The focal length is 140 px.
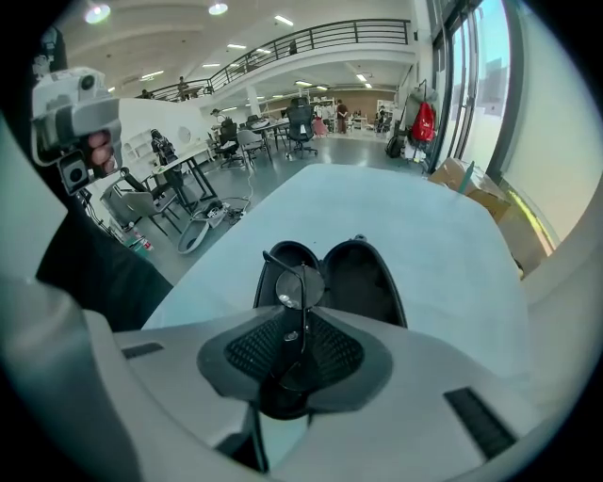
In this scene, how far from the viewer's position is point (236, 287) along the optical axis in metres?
0.187

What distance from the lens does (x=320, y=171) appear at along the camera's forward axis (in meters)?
0.414

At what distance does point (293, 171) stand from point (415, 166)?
2.575 meters

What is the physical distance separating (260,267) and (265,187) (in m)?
2.087

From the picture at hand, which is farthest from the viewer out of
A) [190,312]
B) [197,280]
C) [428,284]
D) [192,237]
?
[192,237]

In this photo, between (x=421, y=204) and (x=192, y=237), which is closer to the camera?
(x=421, y=204)

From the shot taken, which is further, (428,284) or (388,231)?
(388,231)

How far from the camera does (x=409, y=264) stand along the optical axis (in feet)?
0.560

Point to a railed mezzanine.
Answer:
[311, 39]

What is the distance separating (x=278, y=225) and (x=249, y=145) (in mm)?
3095

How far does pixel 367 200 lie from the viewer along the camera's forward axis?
0.927 ft

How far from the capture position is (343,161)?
261.5 centimetres

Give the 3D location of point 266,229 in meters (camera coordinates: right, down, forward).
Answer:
(-0.064, -0.014, 0.264)

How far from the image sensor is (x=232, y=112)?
12.421 feet

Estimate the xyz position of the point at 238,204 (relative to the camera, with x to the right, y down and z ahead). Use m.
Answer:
(-0.829, -0.437, 1.818)

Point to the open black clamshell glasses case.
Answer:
(363, 280)

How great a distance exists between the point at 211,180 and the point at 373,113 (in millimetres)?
5273

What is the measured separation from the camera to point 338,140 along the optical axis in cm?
383.0

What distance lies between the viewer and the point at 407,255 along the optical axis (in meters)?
0.180
